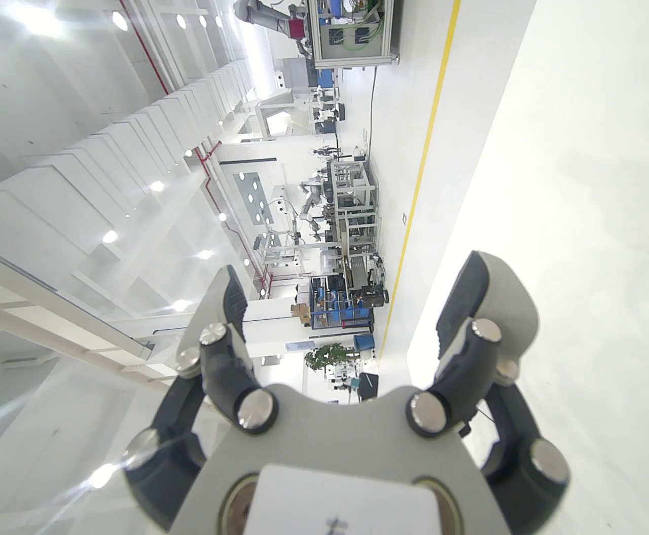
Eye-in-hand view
I'd like the distance from the camera to pixel [182, 234]. No need to be exact.
Answer:
4.9 meters
camera distance: pixel [183, 269] less than pixel [329, 67]? Return a boolean.
Answer:
False
checking depth order, pixel [271, 129] or pixel [84, 121] nearer the camera?
Answer:
Pixel [84, 121]
Which is the closer of the two, pixel [413, 321] or pixel [186, 53]?
Answer:
Pixel [413, 321]
Between pixel [84, 121] and pixel [186, 53], how far is it? No need to be exact.
Answer:
2.8 meters
How far is pixel [183, 269] away from pixel [329, 67]? No need to be exact.
Answer:
5.0 meters
Judging from the image, how far is pixel [413, 321] from pixel [182, 234]? No need to be exact.
Answer:
5.1 meters
